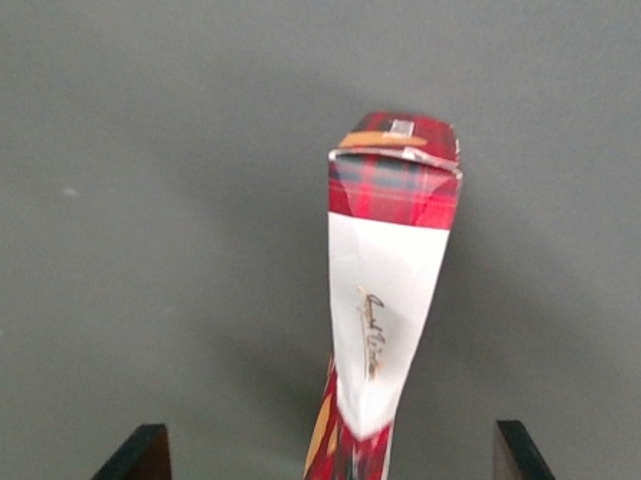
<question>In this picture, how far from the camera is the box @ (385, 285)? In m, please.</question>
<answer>0.173 m</answer>
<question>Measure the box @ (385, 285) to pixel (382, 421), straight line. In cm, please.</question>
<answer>5.1 cm</answer>
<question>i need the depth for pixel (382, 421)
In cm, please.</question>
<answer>18.8 cm</answer>
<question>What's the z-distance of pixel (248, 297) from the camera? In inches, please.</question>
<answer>12.2 in</answer>
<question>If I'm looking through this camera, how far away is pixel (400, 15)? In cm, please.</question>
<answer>24.8 cm</answer>
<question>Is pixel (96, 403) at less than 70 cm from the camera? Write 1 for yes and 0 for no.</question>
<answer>1</answer>
